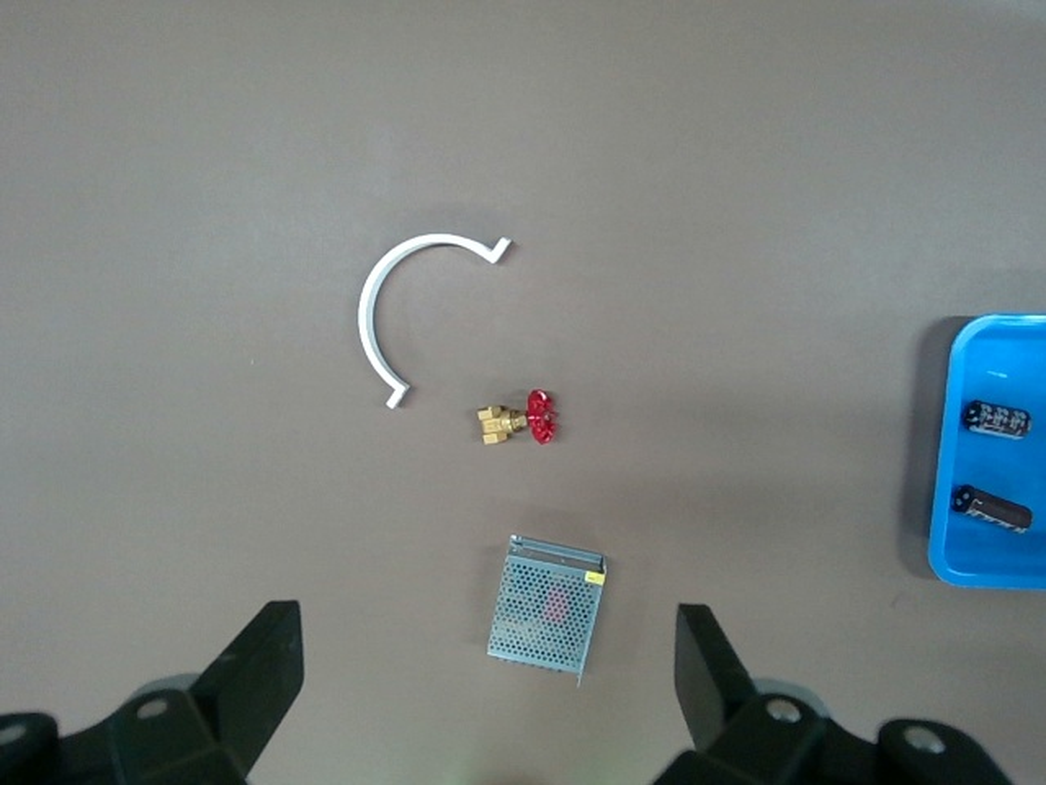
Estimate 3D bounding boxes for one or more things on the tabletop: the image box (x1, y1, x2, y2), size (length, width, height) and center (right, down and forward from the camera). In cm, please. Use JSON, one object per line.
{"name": "white curved plastic part", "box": [358, 234, 512, 409], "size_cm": [19.3, 9.5, 2.3], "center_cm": [-10.6, -9.0, 62.1]}

